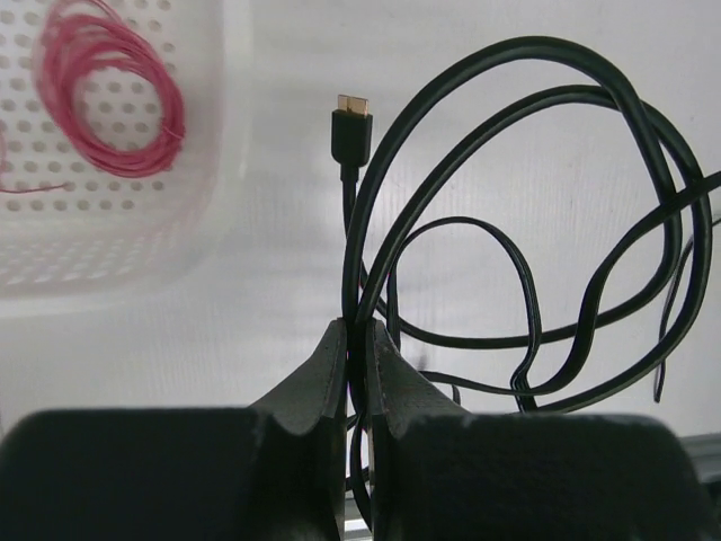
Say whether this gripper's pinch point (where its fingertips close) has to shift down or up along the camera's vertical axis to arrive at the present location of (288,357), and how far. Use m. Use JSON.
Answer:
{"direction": "down", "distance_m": 0.037}

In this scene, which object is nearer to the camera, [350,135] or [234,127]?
[350,135]

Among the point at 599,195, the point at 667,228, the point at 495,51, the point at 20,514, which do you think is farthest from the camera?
the point at 599,195

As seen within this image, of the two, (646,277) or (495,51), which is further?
(646,277)

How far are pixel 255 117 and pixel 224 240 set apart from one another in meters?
0.076

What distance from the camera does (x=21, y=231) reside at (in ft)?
0.815

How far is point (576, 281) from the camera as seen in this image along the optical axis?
1.063 ft

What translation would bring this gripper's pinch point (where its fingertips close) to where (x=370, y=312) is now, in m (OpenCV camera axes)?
(0.004, -0.006, -0.007)

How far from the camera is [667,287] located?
0.340 metres

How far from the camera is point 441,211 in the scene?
0.294 meters

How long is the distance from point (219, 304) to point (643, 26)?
334 millimetres

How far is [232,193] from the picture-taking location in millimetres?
268

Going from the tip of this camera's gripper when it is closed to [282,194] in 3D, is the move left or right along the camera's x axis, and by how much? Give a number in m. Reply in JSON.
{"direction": "left", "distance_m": 0.048}

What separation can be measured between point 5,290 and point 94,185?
84 mm

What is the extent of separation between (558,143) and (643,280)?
12.9 cm

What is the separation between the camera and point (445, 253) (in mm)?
301

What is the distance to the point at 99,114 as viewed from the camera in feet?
0.794

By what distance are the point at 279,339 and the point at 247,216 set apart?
8.3 centimetres

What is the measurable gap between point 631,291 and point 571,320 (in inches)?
2.06

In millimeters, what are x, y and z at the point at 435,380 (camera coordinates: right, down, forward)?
(52, 74, 319)

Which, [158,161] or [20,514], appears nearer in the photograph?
[20,514]

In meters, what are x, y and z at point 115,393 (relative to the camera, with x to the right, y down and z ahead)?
(-0.159, 0.075, 0.282)

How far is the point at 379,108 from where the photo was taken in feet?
0.896

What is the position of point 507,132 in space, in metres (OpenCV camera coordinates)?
(0.095, -0.096, 0.290)

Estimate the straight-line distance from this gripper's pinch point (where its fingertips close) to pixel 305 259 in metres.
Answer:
0.143

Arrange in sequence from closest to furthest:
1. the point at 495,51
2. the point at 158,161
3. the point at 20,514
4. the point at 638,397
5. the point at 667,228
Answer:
the point at 20,514, the point at 495,51, the point at 667,228, the point at 158,161, the point at 638,397

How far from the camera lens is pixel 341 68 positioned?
0.264 metres
